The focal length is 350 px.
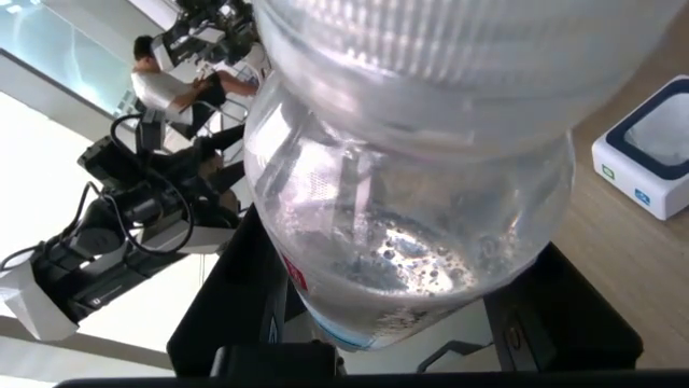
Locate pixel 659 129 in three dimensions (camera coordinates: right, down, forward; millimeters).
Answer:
(325, -64, 361)

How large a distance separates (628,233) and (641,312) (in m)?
0.09

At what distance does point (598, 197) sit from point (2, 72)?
3758 millimetres

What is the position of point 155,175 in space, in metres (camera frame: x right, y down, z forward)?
(-0.240, -0.021, 0.444)

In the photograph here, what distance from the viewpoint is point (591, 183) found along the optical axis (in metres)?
0.43

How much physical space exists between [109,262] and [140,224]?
0.239ft

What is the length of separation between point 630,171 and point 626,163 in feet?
0.04

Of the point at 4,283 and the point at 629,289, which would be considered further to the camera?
the point at 4,283

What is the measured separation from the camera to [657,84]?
0.45 m

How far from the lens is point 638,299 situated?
34.9 cm

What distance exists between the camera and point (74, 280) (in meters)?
0.46

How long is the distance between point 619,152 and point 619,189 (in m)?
0.04

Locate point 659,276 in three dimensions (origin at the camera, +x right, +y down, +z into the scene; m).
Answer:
(0.314, 0.085, 0.348)

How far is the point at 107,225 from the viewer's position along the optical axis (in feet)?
1.42

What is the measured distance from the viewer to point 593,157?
1.320 ft

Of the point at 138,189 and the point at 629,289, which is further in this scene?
the point at 138,189

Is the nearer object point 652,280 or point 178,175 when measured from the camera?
point 652,280

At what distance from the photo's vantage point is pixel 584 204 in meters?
0.43

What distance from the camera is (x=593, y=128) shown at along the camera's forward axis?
46.6 cm

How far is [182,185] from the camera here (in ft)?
1.51
